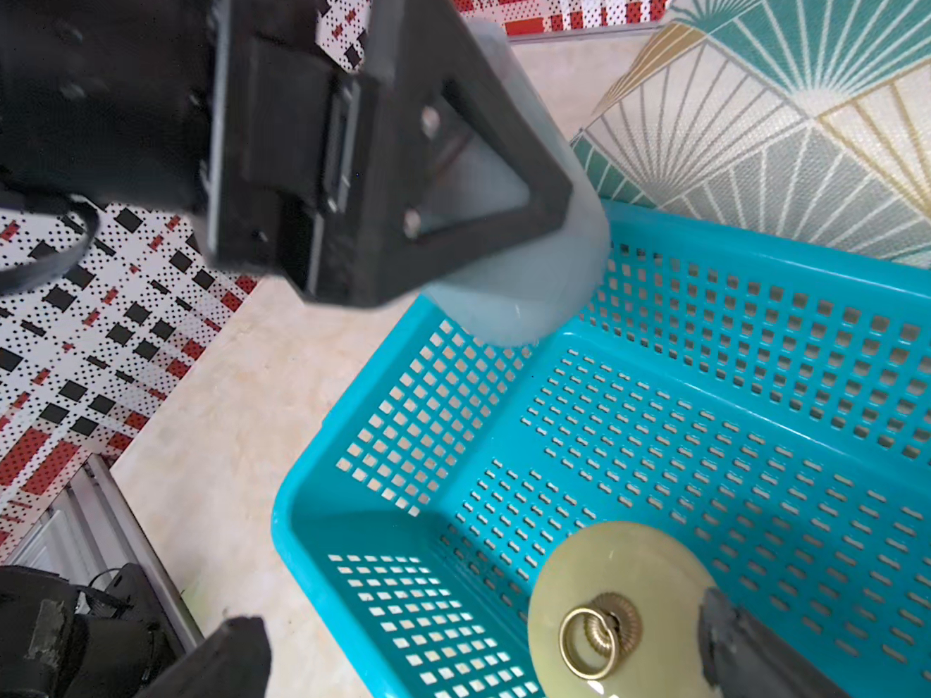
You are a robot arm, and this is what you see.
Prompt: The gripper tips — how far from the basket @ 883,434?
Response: 252 millimetres from the fingertips.

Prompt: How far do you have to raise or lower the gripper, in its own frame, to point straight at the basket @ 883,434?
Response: Move the gripper 41 millimetres down.

